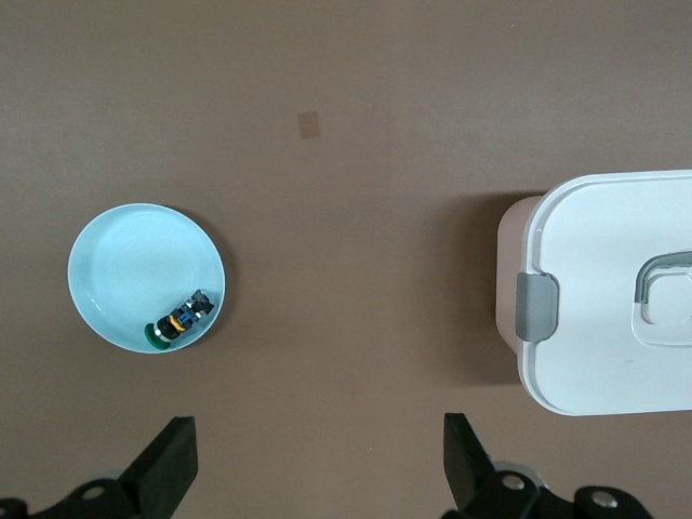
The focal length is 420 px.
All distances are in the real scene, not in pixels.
Report the point-to-point distance between the spot at pixel 107,273 and the spot at pixel 293,370.
approx. 26.2 cm
Pick the farther one: the spot at pixel 26,230 or the spot at pixel 544,453.
the spot at pixel 544,453
Tell me the distance between the camera and the spot at pixel 293,370.
approx. 54.9 cm
I want to know how far the spot at pixel 202,433 is from the camera.
approx. 55.9 cm
